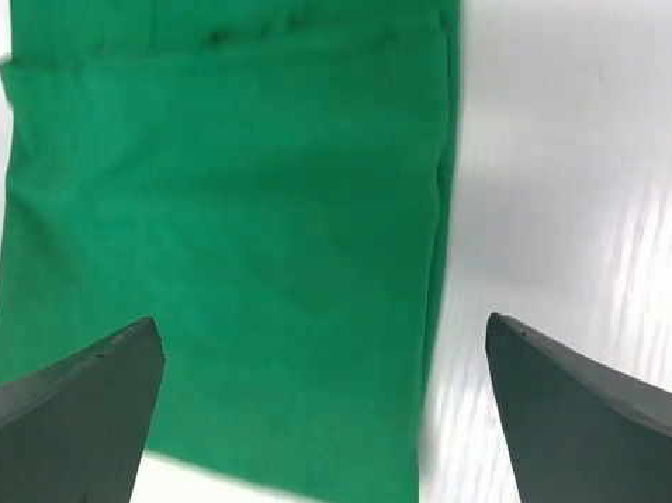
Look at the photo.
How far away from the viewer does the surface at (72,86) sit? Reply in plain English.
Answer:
The camera is 28.1 centimeters from the surface at (72,86).
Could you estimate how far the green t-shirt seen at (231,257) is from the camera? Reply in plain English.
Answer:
It's about 25.7 centimeters away.
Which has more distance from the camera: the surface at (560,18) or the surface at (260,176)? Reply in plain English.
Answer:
The farther one is the surface at (260,176).
